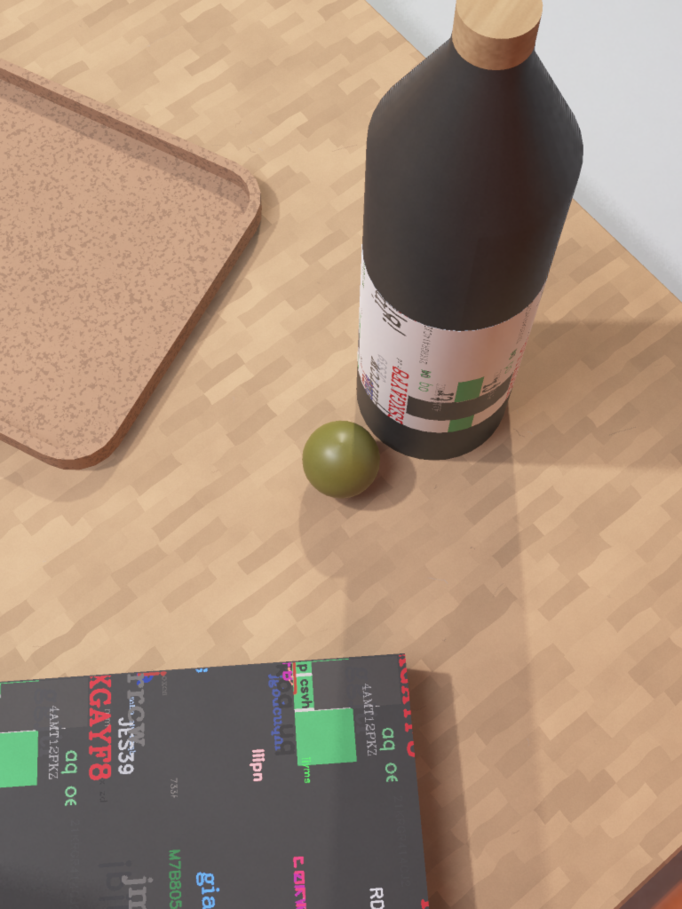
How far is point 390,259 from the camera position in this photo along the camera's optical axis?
51.9 centimetres

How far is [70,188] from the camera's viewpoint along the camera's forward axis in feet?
2.478

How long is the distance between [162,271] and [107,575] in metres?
0.191

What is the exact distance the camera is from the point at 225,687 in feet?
1.987

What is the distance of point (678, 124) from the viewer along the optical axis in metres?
1.685

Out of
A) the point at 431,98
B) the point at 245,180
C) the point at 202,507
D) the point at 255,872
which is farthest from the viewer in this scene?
the point at 245,180

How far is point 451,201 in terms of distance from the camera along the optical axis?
1.534 ft

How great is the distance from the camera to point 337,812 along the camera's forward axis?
0.583 meters

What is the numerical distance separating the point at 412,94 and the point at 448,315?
0.350 feet

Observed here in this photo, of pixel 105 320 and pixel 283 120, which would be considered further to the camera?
pixel 283 120

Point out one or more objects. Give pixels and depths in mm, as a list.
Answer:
- bottle (460,230): 474 mm

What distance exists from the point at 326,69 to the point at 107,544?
34.8cm

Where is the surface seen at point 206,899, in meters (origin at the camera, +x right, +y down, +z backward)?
(-0.063, 0.208, -0.568)

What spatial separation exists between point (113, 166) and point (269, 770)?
1.282ft

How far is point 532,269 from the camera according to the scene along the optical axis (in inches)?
20.31

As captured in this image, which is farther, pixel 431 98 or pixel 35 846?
pixel 35 846

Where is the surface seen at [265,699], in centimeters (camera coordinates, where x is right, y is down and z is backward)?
(-3.8, 12.2, -60.3)

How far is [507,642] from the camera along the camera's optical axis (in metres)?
0.651
